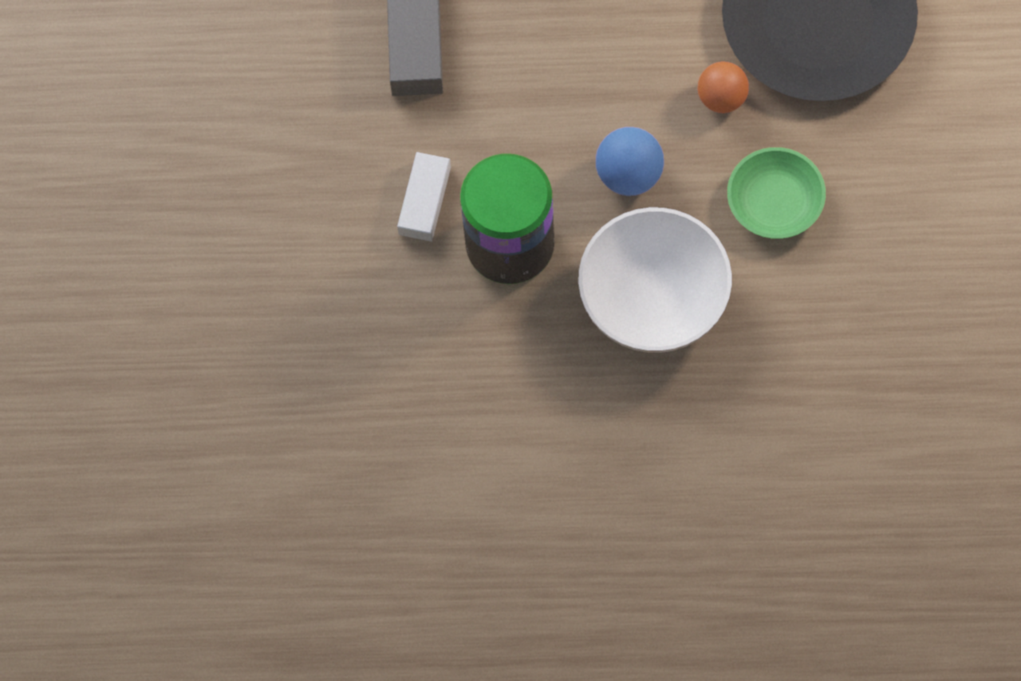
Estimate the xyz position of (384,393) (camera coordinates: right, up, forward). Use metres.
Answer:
(-0.103, -0.043, 2.780)

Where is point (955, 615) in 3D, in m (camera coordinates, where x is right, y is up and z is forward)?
(0.354, -0.219, 2.703)

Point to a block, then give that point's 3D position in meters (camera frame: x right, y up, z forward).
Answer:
(423, 197), at (-0.072, 0.119, 2.818)

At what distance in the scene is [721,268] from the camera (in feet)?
9.12

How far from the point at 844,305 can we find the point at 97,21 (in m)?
0.68

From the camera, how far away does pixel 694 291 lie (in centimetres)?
279.8

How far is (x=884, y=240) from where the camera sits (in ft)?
9.23

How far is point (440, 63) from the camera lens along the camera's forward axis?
2847 millimetres

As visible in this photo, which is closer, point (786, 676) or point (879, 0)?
point (786, 676)

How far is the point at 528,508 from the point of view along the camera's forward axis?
9.000ft

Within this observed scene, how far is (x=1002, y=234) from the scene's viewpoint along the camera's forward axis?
281.2cm

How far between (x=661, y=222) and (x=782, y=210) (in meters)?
0.10

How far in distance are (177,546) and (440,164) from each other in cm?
38.7

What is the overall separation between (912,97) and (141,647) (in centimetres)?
78.9

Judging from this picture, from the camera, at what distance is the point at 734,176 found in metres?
2.82

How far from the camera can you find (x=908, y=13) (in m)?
2.86
